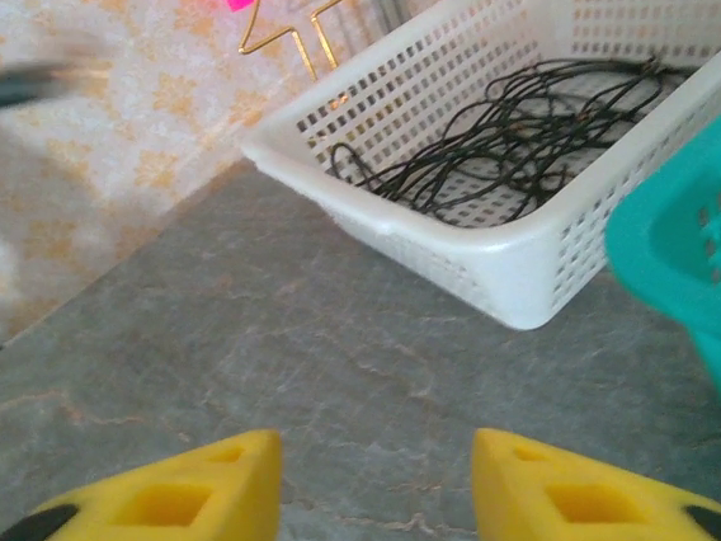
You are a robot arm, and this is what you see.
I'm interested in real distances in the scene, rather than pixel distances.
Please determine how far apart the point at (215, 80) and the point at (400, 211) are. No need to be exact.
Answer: roughly 50 centimeters
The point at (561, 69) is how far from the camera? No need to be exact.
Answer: roughly 43 centimeters
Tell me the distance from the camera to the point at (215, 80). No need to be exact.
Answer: roughly 62 centimeters
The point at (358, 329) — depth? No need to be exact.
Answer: roughly 33 centimeters
